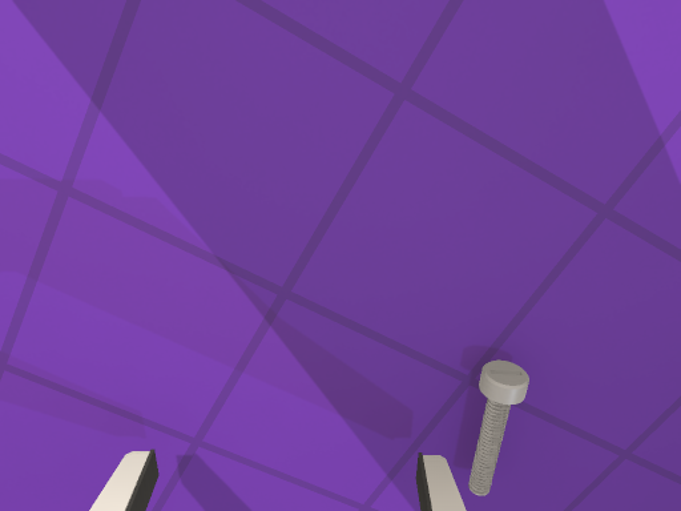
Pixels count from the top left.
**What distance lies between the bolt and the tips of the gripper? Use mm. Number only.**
48

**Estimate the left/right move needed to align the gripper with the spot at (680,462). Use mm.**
right 92

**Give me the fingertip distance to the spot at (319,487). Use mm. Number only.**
20

